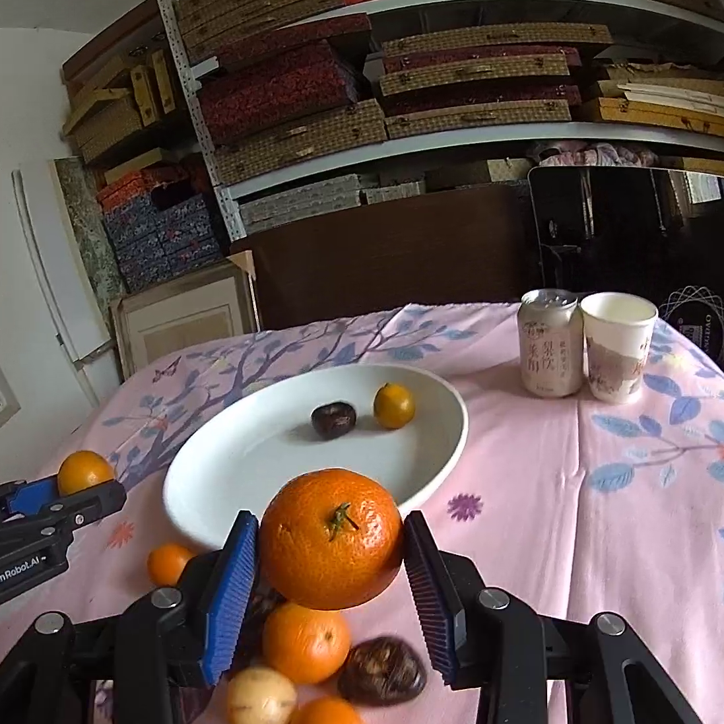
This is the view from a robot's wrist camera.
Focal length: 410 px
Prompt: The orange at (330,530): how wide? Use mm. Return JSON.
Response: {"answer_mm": 41}

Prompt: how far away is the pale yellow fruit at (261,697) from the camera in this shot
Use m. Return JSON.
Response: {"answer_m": 0.153}

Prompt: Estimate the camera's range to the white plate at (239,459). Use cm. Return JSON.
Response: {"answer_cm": 38.0}

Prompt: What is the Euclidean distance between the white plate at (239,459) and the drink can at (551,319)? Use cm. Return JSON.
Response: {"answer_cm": 31.1}

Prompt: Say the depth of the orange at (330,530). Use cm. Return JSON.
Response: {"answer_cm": 10.6}

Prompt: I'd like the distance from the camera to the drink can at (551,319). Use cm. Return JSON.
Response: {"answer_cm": 30.4}

